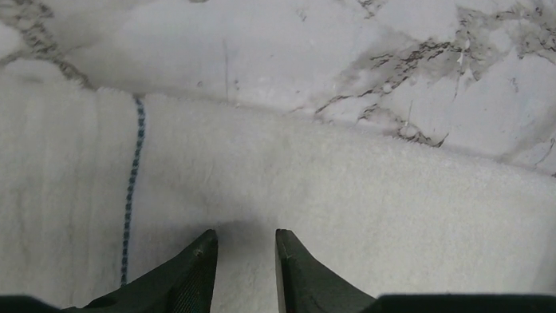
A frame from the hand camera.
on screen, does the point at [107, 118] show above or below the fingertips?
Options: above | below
above
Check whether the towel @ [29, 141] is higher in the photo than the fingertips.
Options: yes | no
yes
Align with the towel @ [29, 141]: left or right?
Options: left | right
left
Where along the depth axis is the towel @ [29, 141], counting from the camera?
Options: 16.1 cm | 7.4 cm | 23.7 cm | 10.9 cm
10.9 cm
